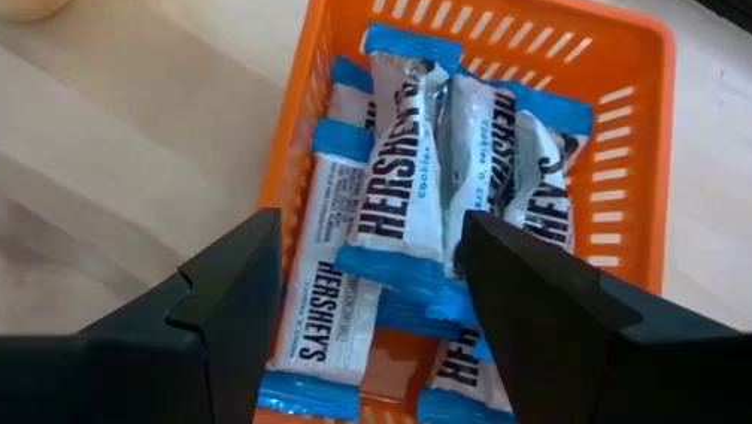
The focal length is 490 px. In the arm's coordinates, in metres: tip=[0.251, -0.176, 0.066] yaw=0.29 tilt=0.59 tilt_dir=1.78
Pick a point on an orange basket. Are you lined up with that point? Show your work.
Orange basket: pixel (585, 50)
Where the gripper would land: (367, 244)
Gap right in the picture ≈ 0.075 m
Gap up in the picture ≈ 0.064 m
Picture right, in the arm's axes = (cos(yaw), sin(yaw)) = (cos(0.29), sin(0.29)) = (0.958, 0.286)
Picture up, in the arm's axes = (-sin(yaw), cos(yaw)) = (-0.286, 0.958)
Move = gap right × picture right + gap up × picture up = 0.075 × (0.958, 0.286) + 0.064 × (-0.286, 0.958) = (0.054, 0.083) m
New position = tip + move = (0.251, -0.176) + (0.054, 0.083) = (0.305, -0.093) m
Distance to move = √(0.054² + 0.083²) = 0.099 m
Lined up (within 0.02 m)? 0.099 ≥ 0.02, so no
